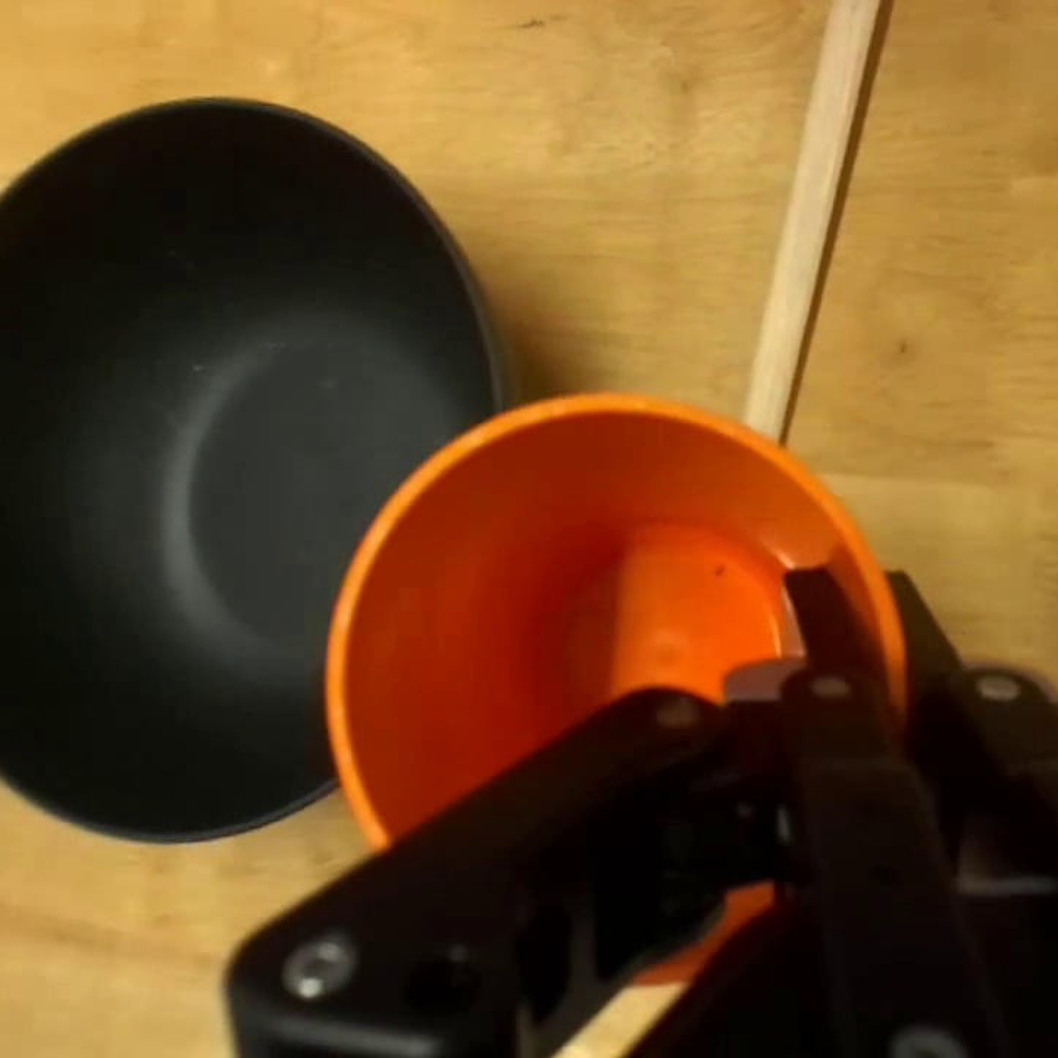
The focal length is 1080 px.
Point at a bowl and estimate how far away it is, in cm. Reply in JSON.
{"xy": [85, 441], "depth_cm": 30.2}
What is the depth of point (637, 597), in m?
0.209
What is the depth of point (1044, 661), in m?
0.251
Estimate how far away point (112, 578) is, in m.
0.303
